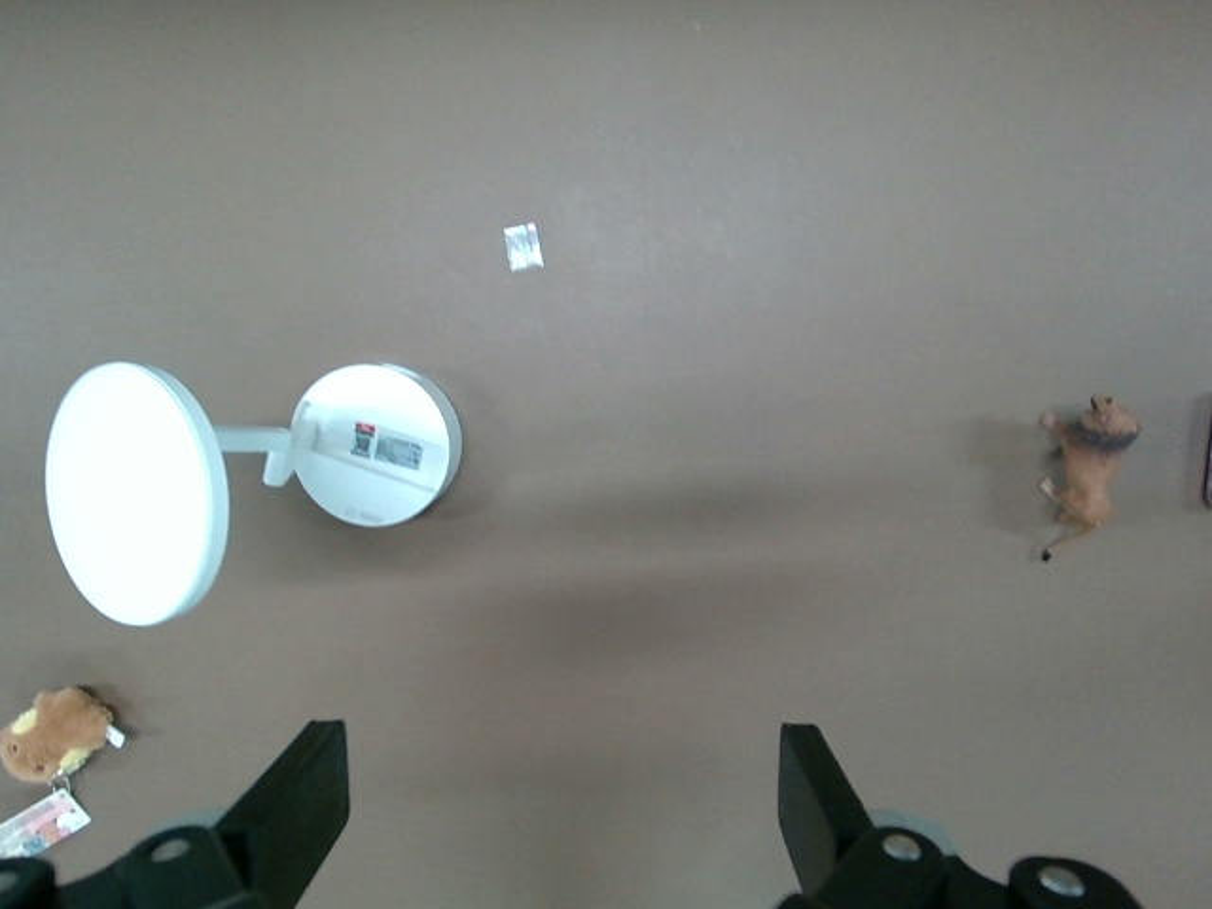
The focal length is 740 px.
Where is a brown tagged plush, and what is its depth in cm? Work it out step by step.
Position in the image: (57, 730)
Opposite edges: (34, 698), (76, 770)
Size in pixels = √((76 - 34)² + (770 - 698)²) = 83 px
Physical size ≈ 6.6 cm
Distance = focal length · physical size / size in pixels = 740 · 6.6 / 83 = 58.8 cm
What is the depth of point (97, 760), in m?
0.606
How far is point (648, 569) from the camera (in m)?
0.567
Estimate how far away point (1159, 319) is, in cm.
52.9
